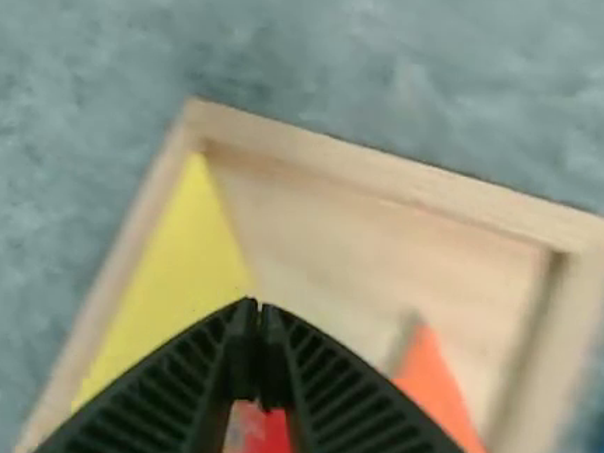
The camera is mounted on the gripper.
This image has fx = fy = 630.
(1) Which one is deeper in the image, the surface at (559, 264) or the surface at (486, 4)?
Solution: The surface at (486, 4).
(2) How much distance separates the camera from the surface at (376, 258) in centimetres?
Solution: About 16.0 cm.
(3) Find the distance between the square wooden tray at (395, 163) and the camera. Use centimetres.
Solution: About 15.8 cm.
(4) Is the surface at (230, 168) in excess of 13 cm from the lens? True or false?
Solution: True.
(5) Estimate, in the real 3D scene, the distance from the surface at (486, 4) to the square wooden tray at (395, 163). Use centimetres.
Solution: About 5.4 cm.
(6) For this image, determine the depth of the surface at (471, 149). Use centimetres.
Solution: About 16.2 cm.
